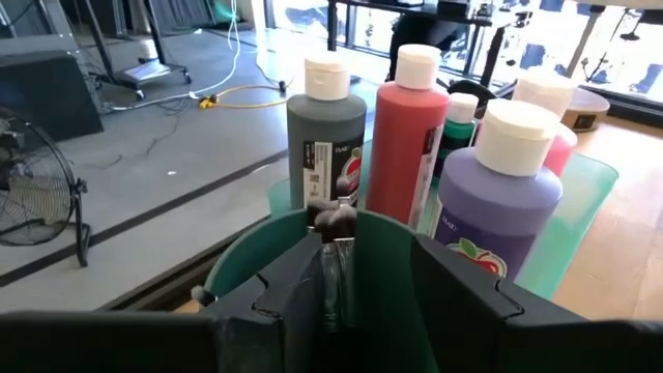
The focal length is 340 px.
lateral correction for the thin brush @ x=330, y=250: Left
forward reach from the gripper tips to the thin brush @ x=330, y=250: 1.5 cm
